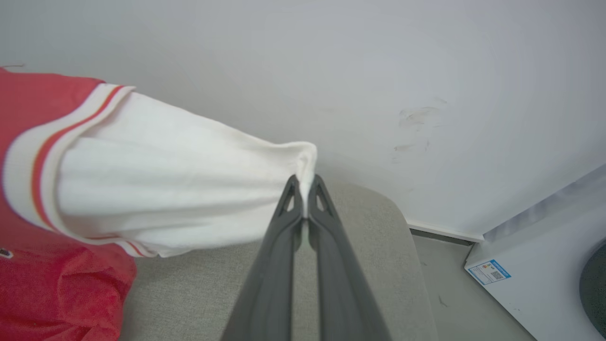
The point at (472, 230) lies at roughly 83.9 cm from the camera.
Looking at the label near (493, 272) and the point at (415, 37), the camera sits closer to the point at (415, 37).
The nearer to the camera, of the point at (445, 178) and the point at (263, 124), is the point at (263, 124).
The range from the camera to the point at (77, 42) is 44.3 cm.
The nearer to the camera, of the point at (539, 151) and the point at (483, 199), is the point at (539, 151).
